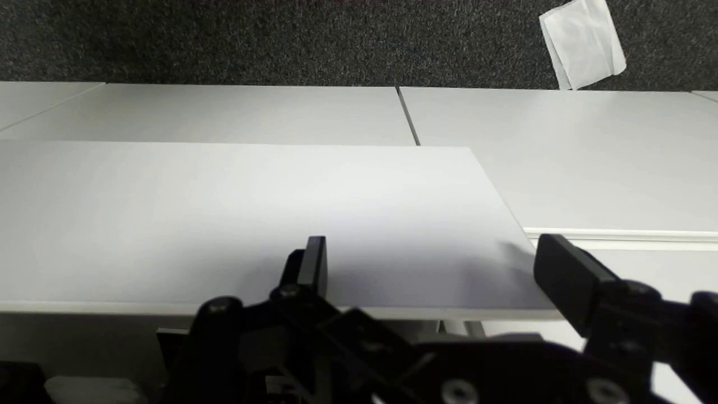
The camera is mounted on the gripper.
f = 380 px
**Question:** How far into the scene is the base cupboards @ (x=583, y=151), counting from the camera, in m?
**Answer:** Approx. 0.507 m.

**Question:** Camera-to-point (x=342, y=42) range, in m?
**Answer:** Approx. 0.884 m.

**Question:** distance from camera to the open drawer @ (x=235, y=219), in m?
**Answer:** Approx. 0.207 m.

**Question:** between point (x=265, y=358) and point (x=245, y=231) which is further from camera
**Answer:** Point (x=245, y=231).

**Question:** Are the camera and point (x=240, y=217) separated by more than 0.12 m? Answer yes or no.
**Answer:** Yes.

**Question:** What's the straight distance from point (x=240, y=217) over to the base cupboards @ (x=583, y=151), in m?
**Answer:** Approx. 0.478 m.

**Question:** Compute the depth of point (x=351, y=245) in camera coordinates. Report lengths in m.
**Answer:** Approx. 0.193 m.

**Question:** Using depth, how far is the open drawer @ (x=235, y=219) from point (x=265, y=358), in m?
**Answer:** Approx. 0.107 m.

